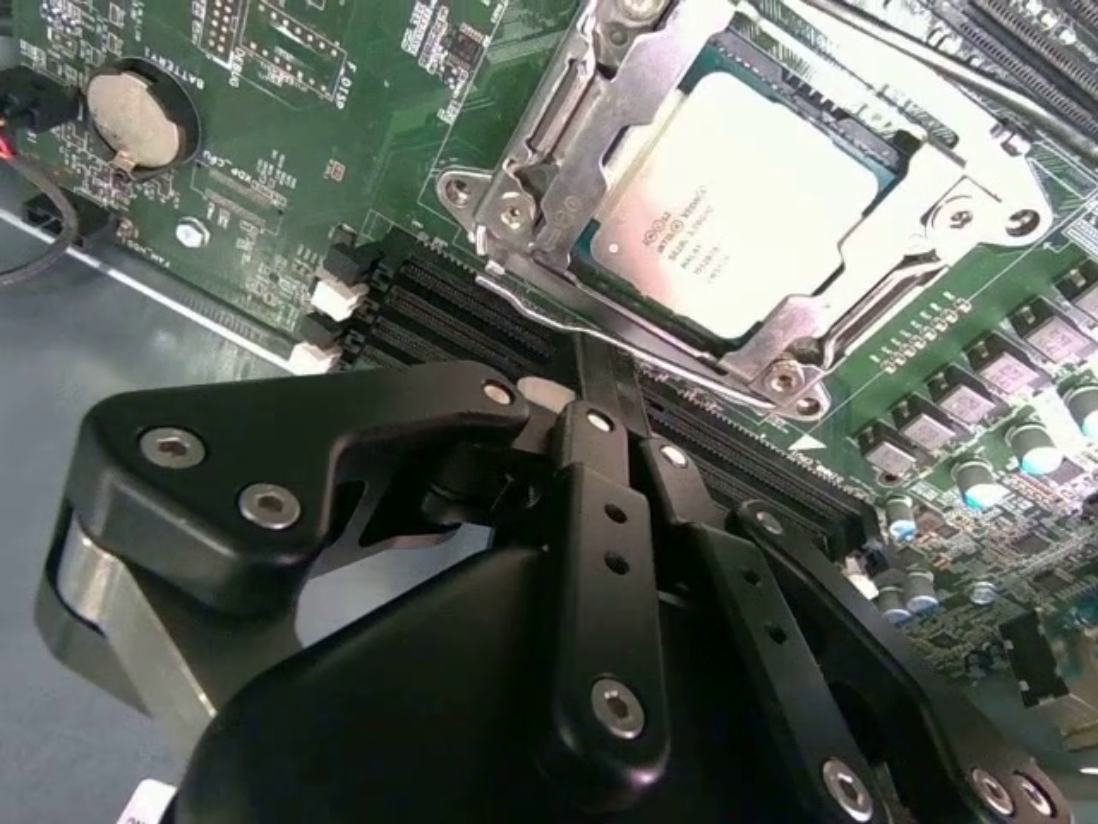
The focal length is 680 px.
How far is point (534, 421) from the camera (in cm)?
11.7
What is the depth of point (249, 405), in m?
0.082
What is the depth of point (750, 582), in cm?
9.4
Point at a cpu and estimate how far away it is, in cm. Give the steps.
Pixel: (740, 196)
Endpoints: (667, 306), (804, 119)
Size in pixels = √((804 - 667)² + (306 - 119)²) = 232 px
Real size ≈ 4.4 cm
Depth = focal length · real size / size in pixels = 680 · 4.4 / 232 = 12.9 cm
